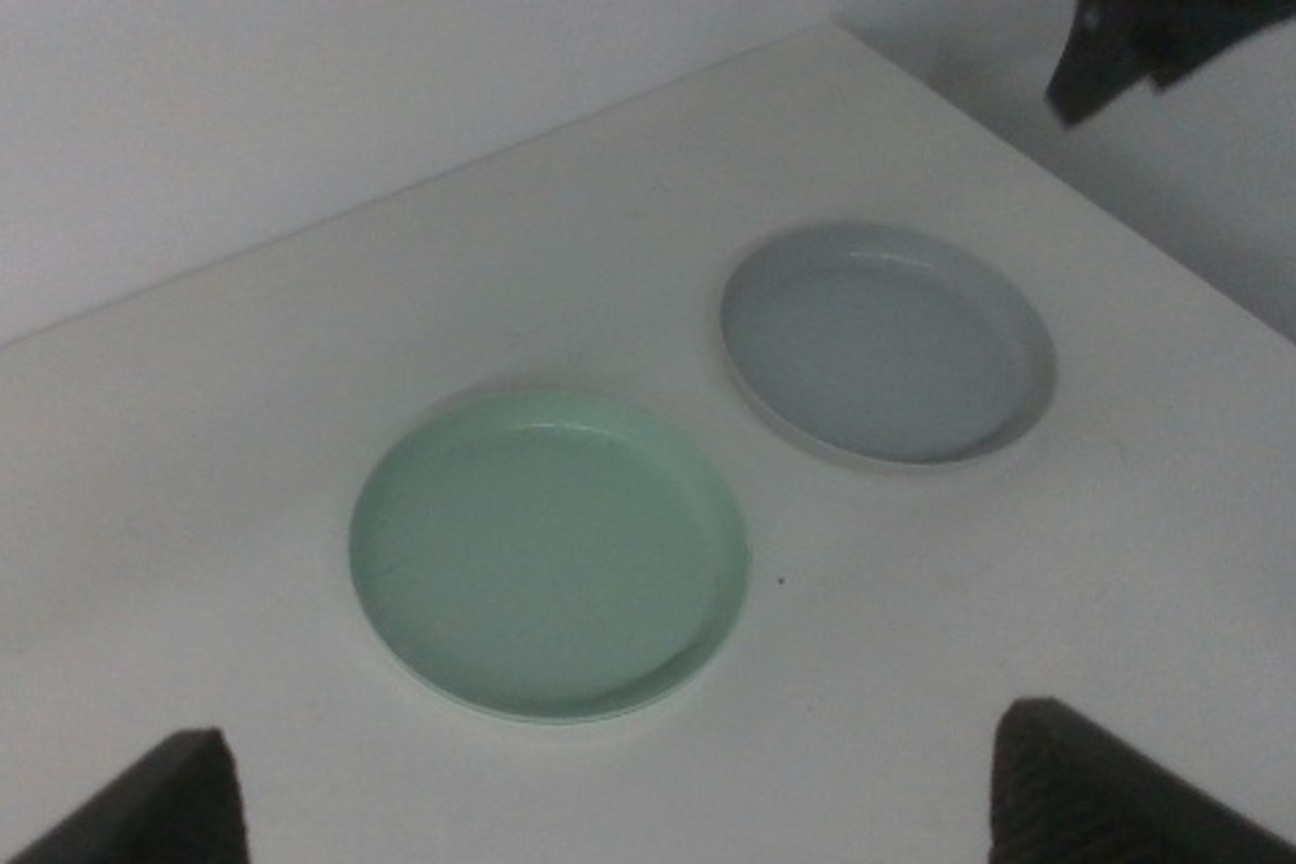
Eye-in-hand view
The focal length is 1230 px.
The mint green bowl — depth?
a: 618 mm b: 406 mm
a: 618 mm
Planning a pinch grasp on the mint green bowl: how wide is it?
a: 314 mm b: 191 mm
b: 191 mm
